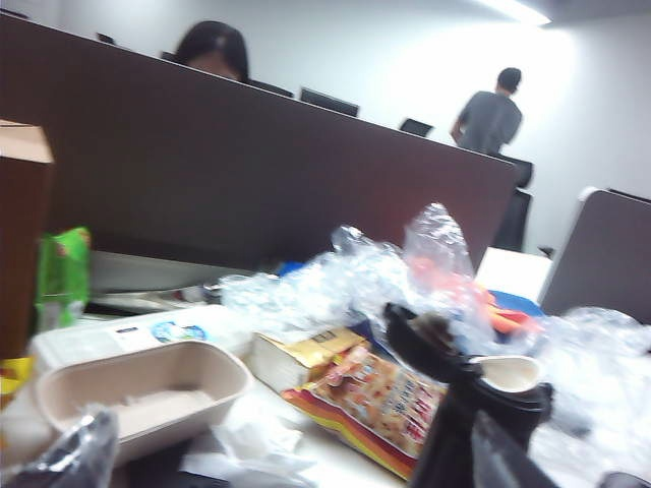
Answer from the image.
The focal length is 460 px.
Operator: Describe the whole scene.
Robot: A cluttered white desk holds an empty beige tray, a colorful snack bag, a small box and a lot of clear crumpled plastic, with a dark gripper reaching in. Behind it is a dark partition. Beyond that, a person with dark hair is partly visible and another person in a grey shirt is by the wall.
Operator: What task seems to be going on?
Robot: Possibly tidying a cluttered desk
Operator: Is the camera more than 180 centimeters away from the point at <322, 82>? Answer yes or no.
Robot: yes
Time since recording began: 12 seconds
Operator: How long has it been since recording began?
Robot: 12 seconds
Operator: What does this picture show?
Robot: It shows a messy office desk covered with packaging and plastic, seen from a gripper's camera, with two people in the background.
